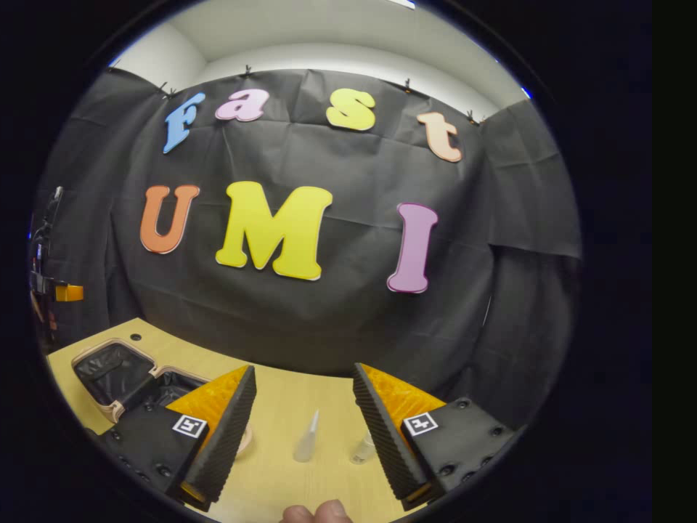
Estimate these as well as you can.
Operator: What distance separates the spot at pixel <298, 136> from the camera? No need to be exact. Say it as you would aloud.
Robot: Seven hundred ninety-seven millimetres.
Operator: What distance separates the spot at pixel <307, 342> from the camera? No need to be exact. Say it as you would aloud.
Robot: Eight hundred five millimetres.
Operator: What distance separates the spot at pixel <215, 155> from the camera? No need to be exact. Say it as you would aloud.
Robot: Seven hundred eighty-two millimetres.
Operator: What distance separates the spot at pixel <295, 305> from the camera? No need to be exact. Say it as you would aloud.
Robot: Seven hundred ninety-two millimetres.
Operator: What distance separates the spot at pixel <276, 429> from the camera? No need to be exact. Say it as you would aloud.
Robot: Four hundred thirty millimetres.
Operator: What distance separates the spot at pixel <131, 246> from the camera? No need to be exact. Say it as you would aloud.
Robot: Seven hundred fifty millimetres.
